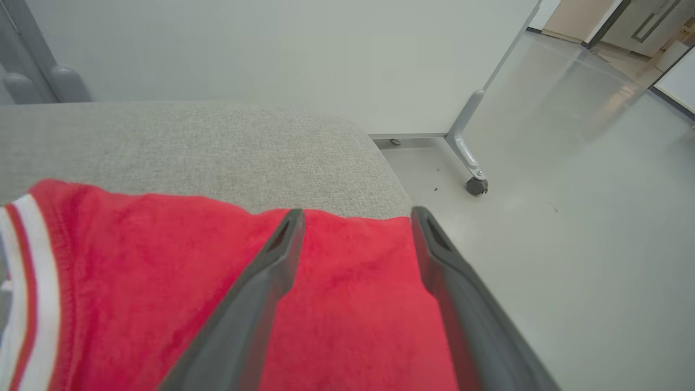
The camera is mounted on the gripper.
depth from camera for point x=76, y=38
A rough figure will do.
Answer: It's 38cm away.
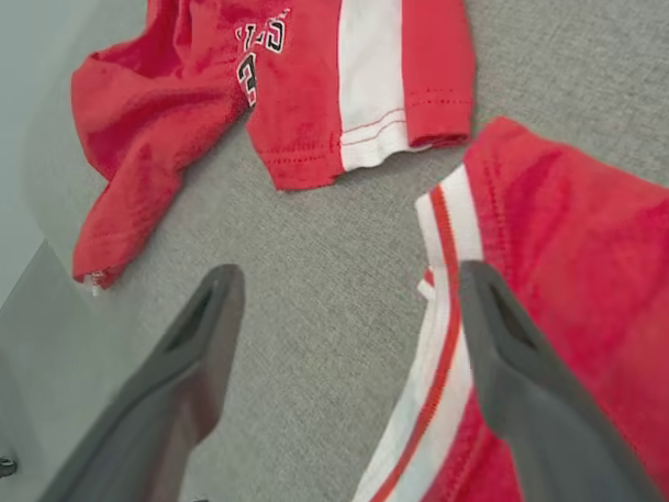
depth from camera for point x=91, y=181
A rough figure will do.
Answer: It's 36cm away.
